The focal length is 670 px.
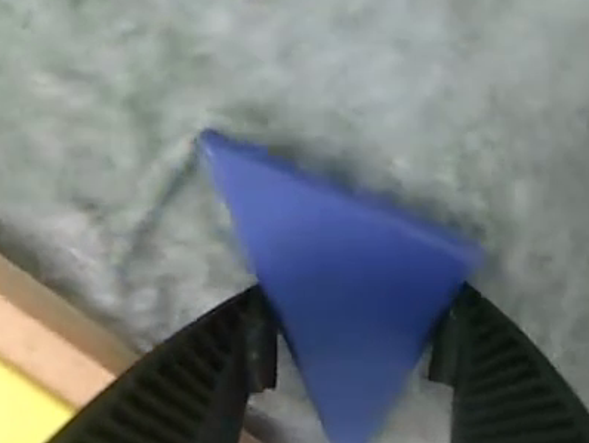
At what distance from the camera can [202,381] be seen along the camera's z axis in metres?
0.10

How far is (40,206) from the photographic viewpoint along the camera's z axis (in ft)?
0.37

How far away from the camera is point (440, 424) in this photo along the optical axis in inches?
5.18

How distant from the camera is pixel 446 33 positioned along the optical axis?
10.2 cm

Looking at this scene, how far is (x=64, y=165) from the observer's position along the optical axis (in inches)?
4.34

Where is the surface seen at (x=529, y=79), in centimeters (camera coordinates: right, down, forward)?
(3.7, -2.2, 10.5)

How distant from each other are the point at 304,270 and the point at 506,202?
36 mm

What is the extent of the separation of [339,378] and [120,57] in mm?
64

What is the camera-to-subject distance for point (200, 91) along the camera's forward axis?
105mm

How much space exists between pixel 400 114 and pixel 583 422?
0.05 meters

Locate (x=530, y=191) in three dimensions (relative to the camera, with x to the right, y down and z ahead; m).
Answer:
(0.040, -0.005, 0.112)

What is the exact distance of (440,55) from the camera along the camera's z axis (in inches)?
4.08

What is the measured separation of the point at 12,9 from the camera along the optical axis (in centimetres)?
10.1

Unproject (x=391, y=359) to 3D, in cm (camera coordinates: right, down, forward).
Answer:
(1.7, 2.3, 11.5)

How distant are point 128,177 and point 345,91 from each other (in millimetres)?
38

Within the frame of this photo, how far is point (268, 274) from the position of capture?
0.360ft

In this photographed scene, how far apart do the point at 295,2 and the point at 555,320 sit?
0.239ft
